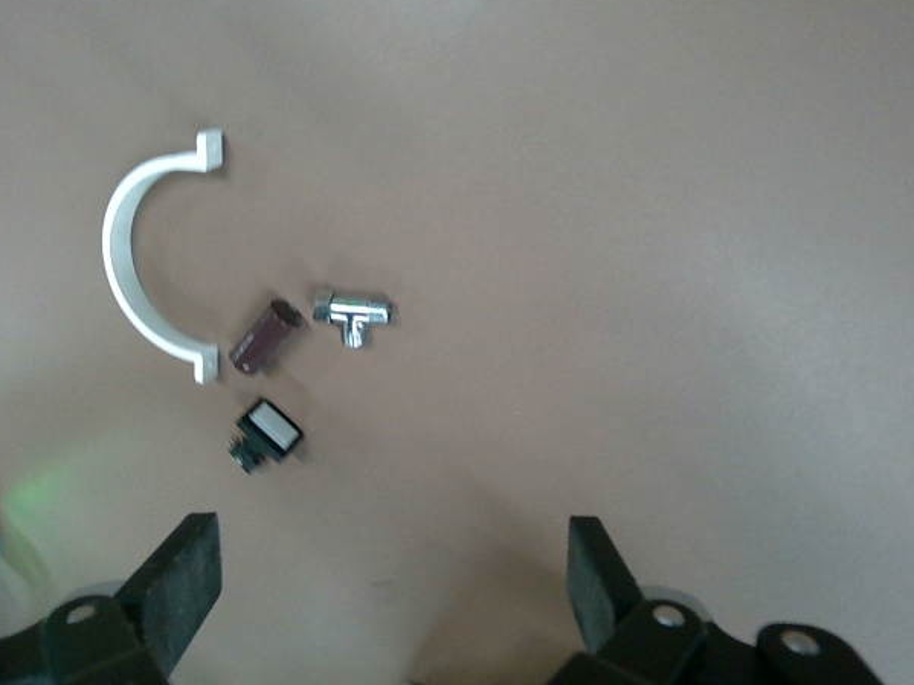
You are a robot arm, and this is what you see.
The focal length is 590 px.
Can you confirm the jaws are lined up with the metal tee near (x=353, y=315) to within 40 mm?

Nope

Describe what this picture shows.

A white C-shaped bracket, a dark brownish cylinder, a chrome tee fitting and a small black part with a pale rectangular face lie on a plain beige surface, with two black gripper fingers at the bottom edge.

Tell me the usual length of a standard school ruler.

About 30 centimetres (12 inches).

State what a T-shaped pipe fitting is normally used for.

It joins three pipes or hoses so that flow can be split or combined.

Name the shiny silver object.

A metal tee fitting.

Along the approach direction, how far is the metal tee near (x=353, y=315) past the fingertips?

289 mm

